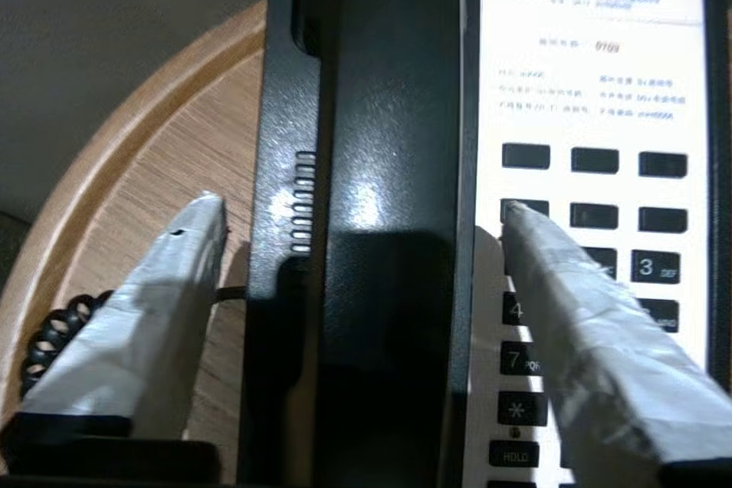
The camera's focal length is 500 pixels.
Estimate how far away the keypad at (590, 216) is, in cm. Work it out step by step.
True span ≈ 1.5 cm
Opposite edges: (570, 216), (618, 216)
Apparent span = 618 − 570 = 48 px
Distance = focal length × true span / apparent span = 500 × 1.5 / 48 = 15.6 cm
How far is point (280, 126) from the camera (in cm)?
15.6
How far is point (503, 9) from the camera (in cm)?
17.0
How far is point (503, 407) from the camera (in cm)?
16.0
